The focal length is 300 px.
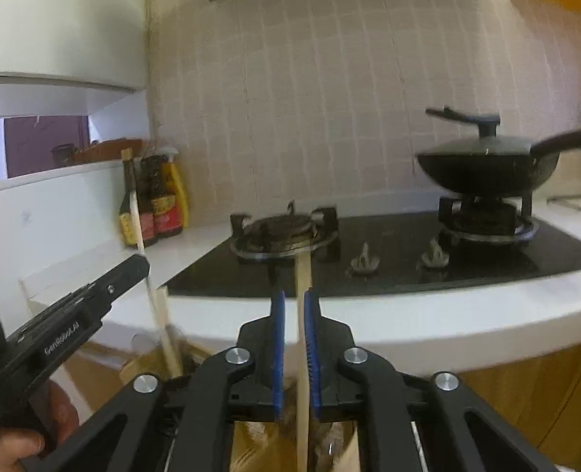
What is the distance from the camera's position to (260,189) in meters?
0.87

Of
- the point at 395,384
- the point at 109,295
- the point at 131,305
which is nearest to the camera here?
the point at 395,384

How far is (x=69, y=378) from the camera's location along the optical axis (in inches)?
19.62

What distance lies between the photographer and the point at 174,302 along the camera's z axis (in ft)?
1.29

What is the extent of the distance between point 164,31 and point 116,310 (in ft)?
3.09

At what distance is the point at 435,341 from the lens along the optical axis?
0.791 feet

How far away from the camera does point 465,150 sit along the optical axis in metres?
0.40

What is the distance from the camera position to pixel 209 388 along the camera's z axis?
6.5 centimetres

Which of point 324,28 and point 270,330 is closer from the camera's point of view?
point 270,330

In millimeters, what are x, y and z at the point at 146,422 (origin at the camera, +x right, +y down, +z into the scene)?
(-32, 42, 50)

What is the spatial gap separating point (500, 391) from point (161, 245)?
2.568ft

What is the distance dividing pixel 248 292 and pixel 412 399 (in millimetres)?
347

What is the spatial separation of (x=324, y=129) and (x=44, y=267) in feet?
2.63

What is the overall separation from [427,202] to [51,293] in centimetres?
94.5

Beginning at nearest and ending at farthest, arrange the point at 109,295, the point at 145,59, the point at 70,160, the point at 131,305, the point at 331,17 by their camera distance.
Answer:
1. the point at 109,295
2. the point at 131,305
3. the point at 331,17
4. the point at 70,160
5. the point at 145,59

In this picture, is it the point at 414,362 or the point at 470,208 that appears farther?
the point at 470,208

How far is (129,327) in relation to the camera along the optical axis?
0.34m

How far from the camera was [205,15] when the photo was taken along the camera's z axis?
741 mm

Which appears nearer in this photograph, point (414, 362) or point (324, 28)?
point (414, 362)

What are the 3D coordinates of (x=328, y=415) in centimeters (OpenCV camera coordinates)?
(0.9, 4.5, 6.4)

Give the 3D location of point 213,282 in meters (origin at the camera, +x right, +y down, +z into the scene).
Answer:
(-0.118, 0.072, 0.439)

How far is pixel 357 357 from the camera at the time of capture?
7.6 cm

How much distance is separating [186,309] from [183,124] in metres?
0.71
